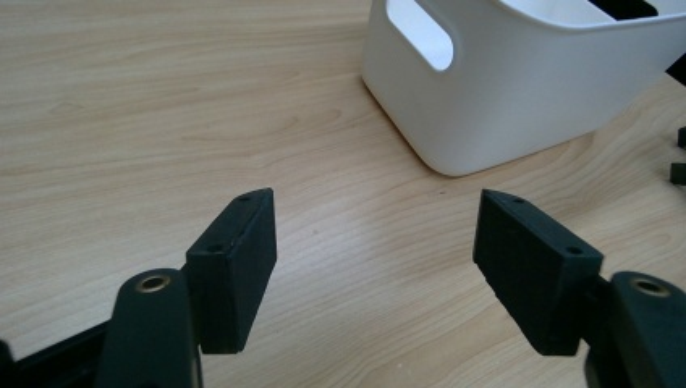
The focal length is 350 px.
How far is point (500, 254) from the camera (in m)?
0.089
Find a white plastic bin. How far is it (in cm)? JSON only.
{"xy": [499, 76], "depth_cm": 21.6}
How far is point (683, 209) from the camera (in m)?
0.347
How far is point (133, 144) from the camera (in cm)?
27.1
